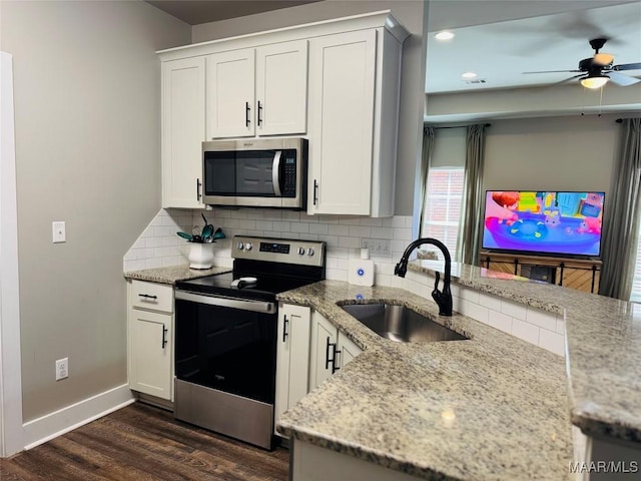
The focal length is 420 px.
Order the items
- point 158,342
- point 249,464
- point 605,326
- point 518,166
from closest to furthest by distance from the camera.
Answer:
point 605,326 < point 249,464 < point 158,342 < point 518,166

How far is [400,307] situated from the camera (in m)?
2.28

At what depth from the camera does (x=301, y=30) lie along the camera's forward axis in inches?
98.7

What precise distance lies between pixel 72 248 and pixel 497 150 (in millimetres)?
5983

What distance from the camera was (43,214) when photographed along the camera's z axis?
2.36m

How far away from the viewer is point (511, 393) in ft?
3.64

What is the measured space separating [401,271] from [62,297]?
201cm

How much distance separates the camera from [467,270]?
7.32 feet

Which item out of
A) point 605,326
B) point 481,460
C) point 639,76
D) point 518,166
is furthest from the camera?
point 518,166

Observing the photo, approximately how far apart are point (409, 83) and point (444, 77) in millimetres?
3149

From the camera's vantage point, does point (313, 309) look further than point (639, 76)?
No

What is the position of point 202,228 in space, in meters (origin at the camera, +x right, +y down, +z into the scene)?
(-0.93, -0.09, 3.29)

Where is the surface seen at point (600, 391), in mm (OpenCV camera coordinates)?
(458, 246, 683)

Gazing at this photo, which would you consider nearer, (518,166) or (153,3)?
(153,3)

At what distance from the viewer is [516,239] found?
5.98 m

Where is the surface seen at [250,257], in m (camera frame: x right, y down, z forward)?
(-0.51, 0.12, 3.04)

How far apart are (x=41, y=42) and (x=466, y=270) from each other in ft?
8.62

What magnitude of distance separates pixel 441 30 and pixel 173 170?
2.21 meters

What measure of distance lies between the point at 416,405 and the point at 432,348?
479mm

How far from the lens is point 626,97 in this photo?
5.29 meters

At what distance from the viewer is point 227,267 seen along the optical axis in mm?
3234

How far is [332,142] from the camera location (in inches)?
98.8

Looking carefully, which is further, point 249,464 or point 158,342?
point 158,342
